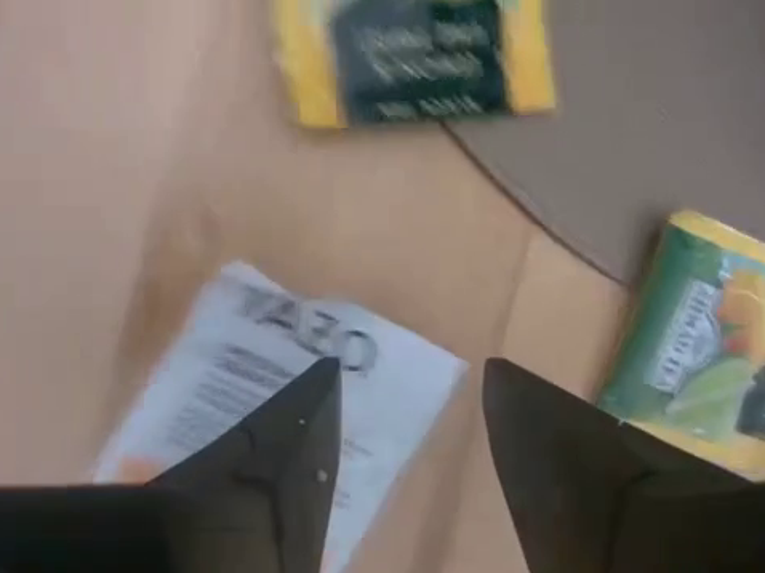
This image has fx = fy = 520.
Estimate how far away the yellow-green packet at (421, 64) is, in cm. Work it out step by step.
True size ≈ 6.7 cm
Edges: (280, 64), (549, 64)
Apparent size = 549 - 280 = 269 px
Depth = focal length * true size / apparent size = 520 * 6.7 / 269 = 13.0 cm
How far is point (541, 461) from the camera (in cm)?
8.0
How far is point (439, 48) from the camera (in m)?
0.123
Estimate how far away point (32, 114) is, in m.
0.112
